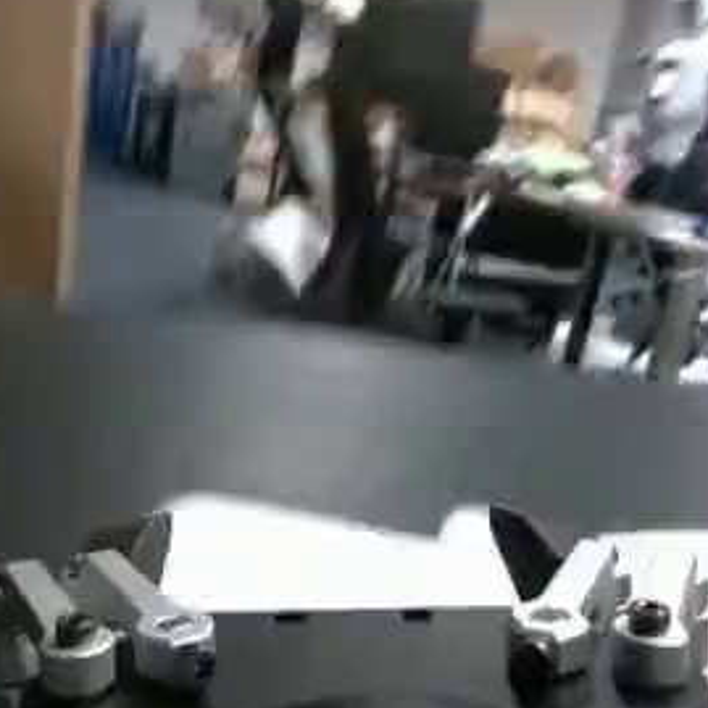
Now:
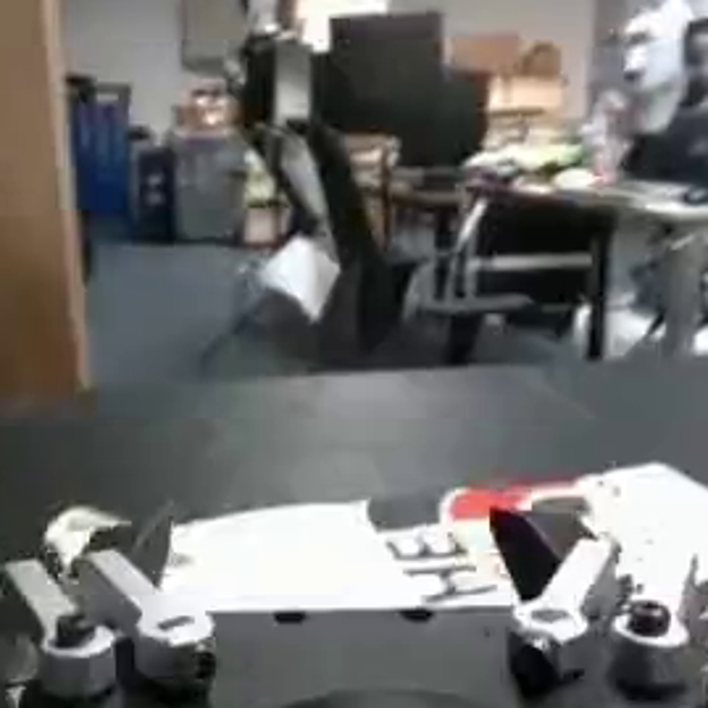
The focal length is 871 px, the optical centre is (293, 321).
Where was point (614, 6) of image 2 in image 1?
[638, 33]
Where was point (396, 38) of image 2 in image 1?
[428, 19]
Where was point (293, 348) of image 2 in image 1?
[274, 311]
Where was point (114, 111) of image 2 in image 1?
[122, 43]
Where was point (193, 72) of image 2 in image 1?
[209, 18]
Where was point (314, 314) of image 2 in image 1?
[297, 282]
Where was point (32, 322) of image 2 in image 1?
[14, 231]
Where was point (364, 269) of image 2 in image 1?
[362, 243]
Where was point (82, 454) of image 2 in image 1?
[61, 375]
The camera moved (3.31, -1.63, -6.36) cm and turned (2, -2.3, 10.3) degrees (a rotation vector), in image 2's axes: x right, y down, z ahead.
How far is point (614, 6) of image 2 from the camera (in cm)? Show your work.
In image 1: (638, 33)
Lens distortion: small
Corrected for the turn = (638, 33) rotated by (-2, 2.3, -10.3) degrees = (619, 2)
Parallax in x = 619 - 614 = 5 px, too small to triangulate
Depth by eye ~ 636.9 cm
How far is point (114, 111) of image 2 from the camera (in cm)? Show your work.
In image 1: (122, 43)
Lens distortion: small
Corrected for the turn = (122, 43) rotated by (-2, 2.3, -10.3) degrees = (116, 109)
Parallax in x = 116 - 114 = 2 px, too small to triangulate
Depth by eye ~ 692.5 cm
